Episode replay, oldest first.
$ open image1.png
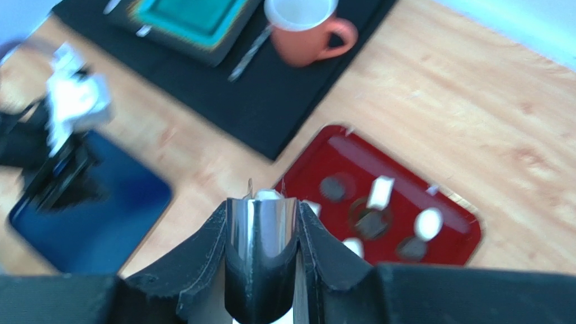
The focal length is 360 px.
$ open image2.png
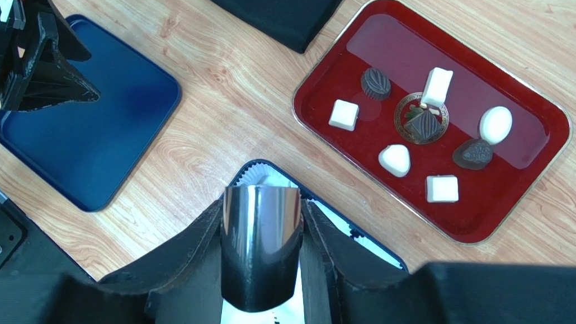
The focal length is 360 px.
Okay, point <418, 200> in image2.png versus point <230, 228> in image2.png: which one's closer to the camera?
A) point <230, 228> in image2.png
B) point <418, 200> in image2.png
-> A
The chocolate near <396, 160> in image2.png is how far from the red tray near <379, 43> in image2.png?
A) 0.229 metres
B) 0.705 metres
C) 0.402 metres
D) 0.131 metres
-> D
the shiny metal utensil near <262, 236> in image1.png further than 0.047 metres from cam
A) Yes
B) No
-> A
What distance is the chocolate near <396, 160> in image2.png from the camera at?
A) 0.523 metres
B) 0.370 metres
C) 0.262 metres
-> B
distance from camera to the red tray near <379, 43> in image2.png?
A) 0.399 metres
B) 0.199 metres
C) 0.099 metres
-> A
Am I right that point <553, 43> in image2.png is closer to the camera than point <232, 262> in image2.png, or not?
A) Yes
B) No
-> B
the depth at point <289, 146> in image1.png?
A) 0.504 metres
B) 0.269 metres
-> A
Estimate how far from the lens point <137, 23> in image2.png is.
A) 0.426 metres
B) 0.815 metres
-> A
